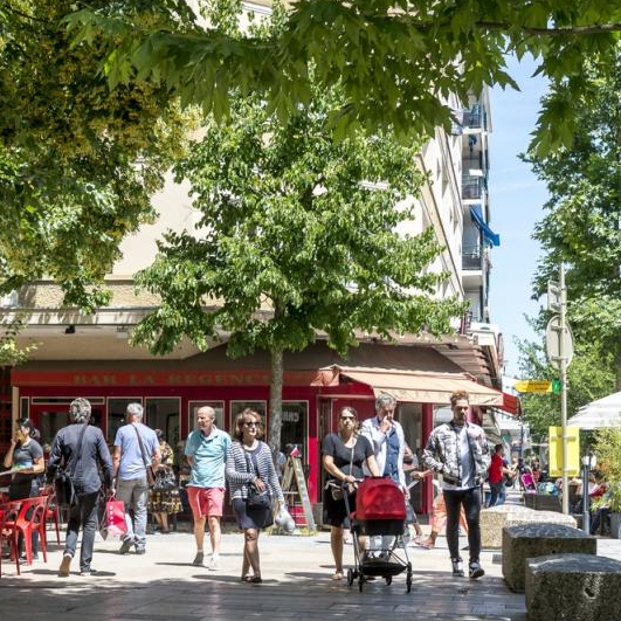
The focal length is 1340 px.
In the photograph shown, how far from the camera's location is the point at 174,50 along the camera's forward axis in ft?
25.9

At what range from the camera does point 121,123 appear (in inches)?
478

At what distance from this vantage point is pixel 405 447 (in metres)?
16.7

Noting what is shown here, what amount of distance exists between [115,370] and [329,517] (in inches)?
671

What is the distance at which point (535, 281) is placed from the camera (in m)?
39.3

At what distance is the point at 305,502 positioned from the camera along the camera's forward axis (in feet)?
77.7

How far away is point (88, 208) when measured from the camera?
1847 centimetres

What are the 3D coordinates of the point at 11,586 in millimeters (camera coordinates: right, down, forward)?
(-2908, 2680, 13076)

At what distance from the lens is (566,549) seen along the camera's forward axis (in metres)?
12.2

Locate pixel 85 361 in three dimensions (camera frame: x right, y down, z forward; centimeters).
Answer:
(-510, 117, 3051)

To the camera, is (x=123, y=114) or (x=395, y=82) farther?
(x=123, y=114)

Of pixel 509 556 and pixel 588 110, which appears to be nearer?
pixel 588 110

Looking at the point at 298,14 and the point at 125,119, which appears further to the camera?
the point at 125,119

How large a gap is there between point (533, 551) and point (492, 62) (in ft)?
18.2

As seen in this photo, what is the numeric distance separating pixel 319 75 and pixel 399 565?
19.9ft

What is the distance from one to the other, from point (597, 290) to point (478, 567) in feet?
78.7

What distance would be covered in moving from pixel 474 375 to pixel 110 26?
2864cm

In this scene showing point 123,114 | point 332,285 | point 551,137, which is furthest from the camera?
point 332,285

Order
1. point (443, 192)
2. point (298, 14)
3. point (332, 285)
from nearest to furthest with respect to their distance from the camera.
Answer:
point (298, 14) < point (332, 285) < point (443, 192)

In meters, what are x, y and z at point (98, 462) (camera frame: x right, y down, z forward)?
(-2.24, 1.61, 14.26)

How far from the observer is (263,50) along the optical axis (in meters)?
8.00

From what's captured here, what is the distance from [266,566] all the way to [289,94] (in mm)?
8778

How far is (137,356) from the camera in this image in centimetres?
2979
